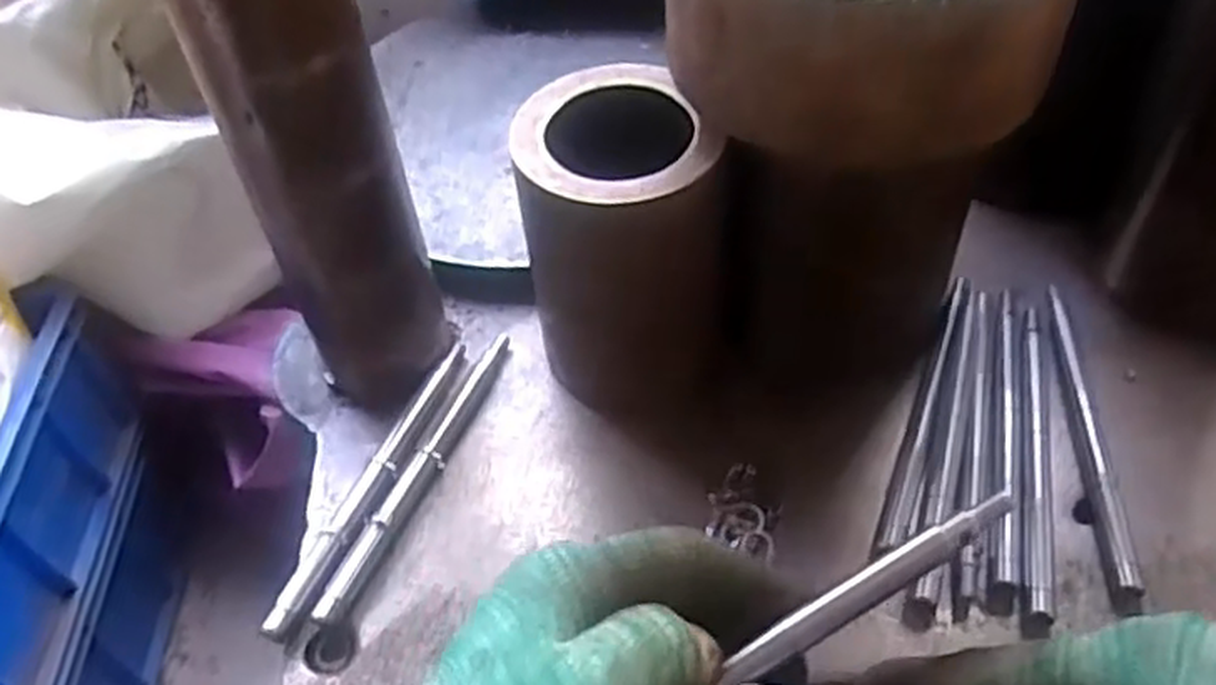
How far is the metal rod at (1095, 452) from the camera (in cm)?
44.8
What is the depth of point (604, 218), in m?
0.397
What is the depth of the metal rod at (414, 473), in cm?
45.7
